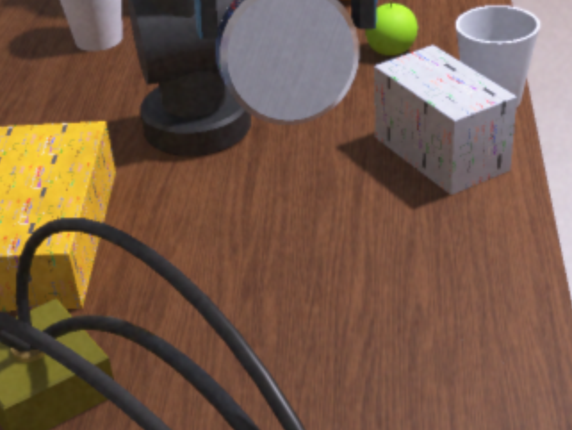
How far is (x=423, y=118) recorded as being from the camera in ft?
3.43

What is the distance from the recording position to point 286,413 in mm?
550

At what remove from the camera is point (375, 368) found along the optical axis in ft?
2.82

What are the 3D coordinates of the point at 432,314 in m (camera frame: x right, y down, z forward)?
(0.124, 0.085, 0.908)

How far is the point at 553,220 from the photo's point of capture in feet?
3.30

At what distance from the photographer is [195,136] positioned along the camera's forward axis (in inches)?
43.96

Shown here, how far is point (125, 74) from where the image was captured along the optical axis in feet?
4.24

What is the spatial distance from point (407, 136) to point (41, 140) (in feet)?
1.18

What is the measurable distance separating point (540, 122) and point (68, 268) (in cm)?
215.6

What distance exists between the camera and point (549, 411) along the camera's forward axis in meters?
0.81

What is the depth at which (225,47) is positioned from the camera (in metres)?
0.65

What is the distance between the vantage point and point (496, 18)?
1173 mm

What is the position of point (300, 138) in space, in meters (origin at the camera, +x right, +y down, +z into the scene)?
(0.015, -0.081, 1.150)

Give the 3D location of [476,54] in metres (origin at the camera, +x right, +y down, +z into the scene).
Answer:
(0.195, -0.163, 1.121)
